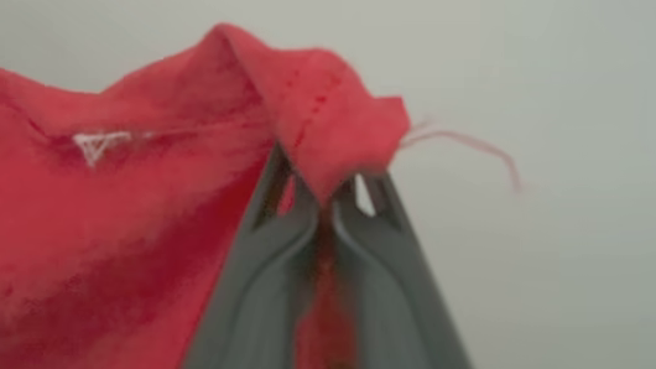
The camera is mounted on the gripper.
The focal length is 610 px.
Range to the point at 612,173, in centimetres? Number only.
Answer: 33.7
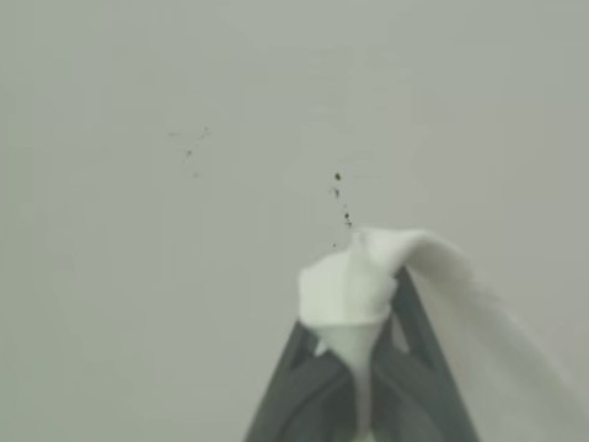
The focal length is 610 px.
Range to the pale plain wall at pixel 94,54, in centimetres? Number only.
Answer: 42.5
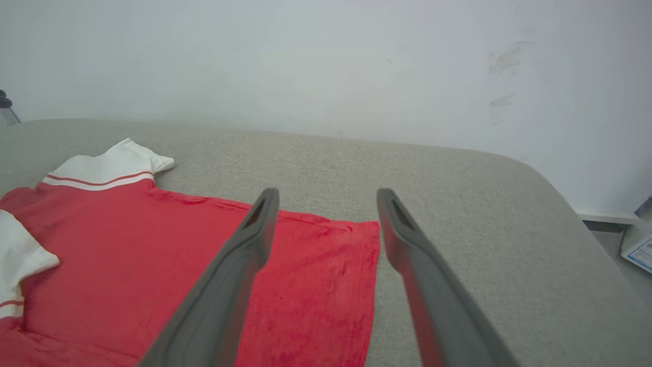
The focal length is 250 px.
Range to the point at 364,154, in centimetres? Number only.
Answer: 39.8
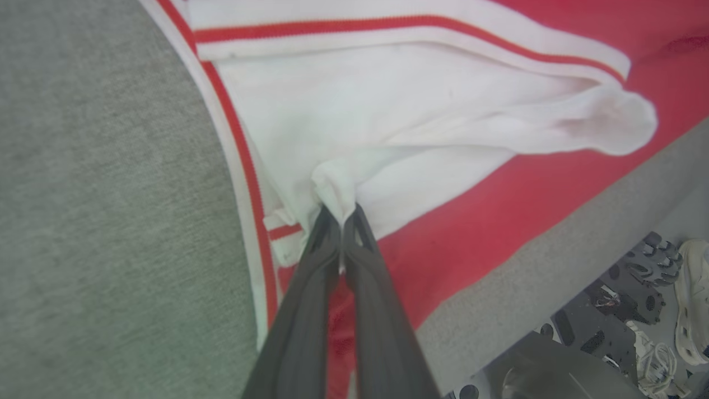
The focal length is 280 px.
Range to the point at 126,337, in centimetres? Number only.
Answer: 9.0
